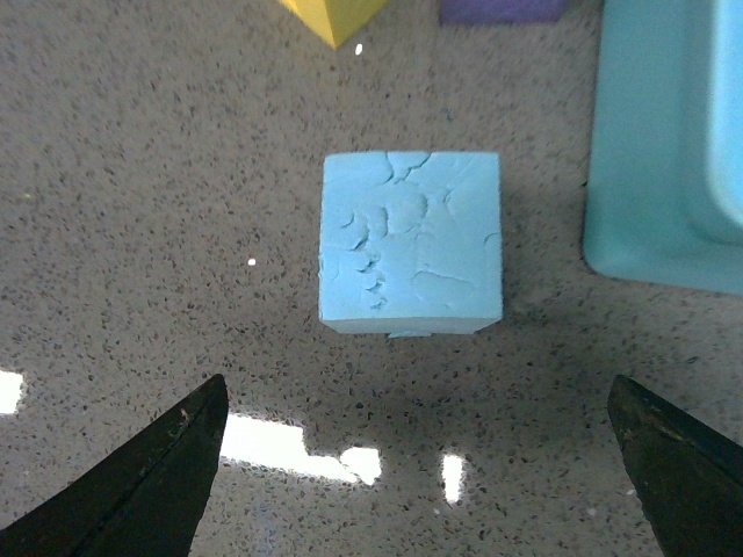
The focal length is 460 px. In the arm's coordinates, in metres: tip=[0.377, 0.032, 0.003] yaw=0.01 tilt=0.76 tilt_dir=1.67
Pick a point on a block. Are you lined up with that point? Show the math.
Block: at (412, 240)
Going straight down, the gripper lands at: (406, 390)
Error right in the picture ≈ 0.001 m
Error up in the picture ≈ 0.047 m
Picture right, in the arm's axes = (cos(yaw), sin(yaw)) = (cos(0.01), sin(0.01)) = (1.000, 0.010)
Picture up, in the arm's axes = (-sin(yaw), cos(yaw)) = (-0.010, 1.000)
Move = error right × picture right + error up × picture up = 0.001 × (1.000, 0.010) + 0.047 × (-0.010, 1.000) = (0.001, 0.047) m
Target = tip + move = (0.377, 0.032) + (0.001, 0.047) = (0.378, 0.079) m
Distance to move = √(0.001² + 0.047²) = 0.047 m
Lined up (within 0.02 m)? 0.047 ≥ 0.02, so no
